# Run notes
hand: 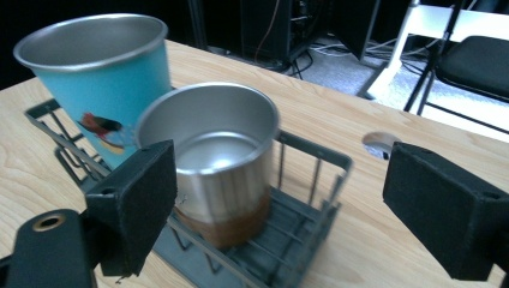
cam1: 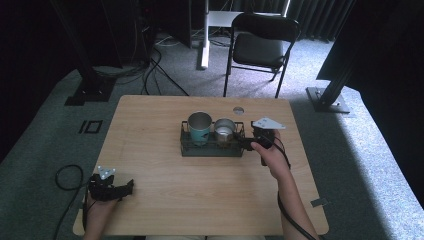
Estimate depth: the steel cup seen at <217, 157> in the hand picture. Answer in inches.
7.2 inches
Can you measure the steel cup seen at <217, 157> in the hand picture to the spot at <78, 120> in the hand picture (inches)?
3.6 inches
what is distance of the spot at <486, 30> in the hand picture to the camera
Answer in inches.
49.8 inches
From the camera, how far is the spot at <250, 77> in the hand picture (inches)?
17.2 inches
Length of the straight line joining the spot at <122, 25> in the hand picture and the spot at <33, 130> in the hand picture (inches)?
10.3 inches
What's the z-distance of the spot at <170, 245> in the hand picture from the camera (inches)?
8.2 inches
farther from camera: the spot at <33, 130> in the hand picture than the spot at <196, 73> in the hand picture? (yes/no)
no
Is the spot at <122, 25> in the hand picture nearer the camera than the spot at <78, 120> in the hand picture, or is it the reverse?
the spot at <78, 120> in the hand picture
